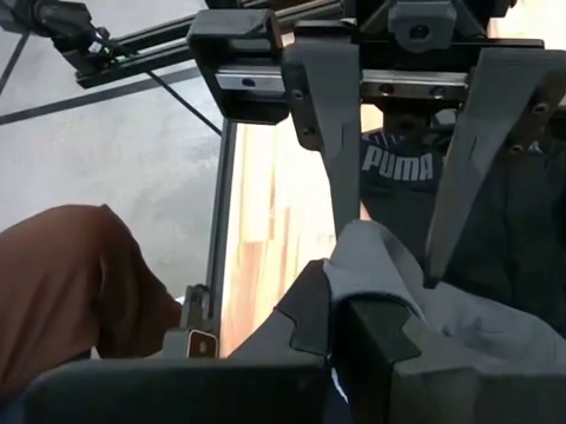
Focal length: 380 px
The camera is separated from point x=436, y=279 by 116 millimeters.
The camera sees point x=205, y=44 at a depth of 158 millimeters.
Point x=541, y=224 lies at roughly 272 millimeters from the camera.
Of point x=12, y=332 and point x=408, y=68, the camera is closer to point x=408, y=68.
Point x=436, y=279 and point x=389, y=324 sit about 55 millimeters from each other.
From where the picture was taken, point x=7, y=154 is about 1873 millimeters away.
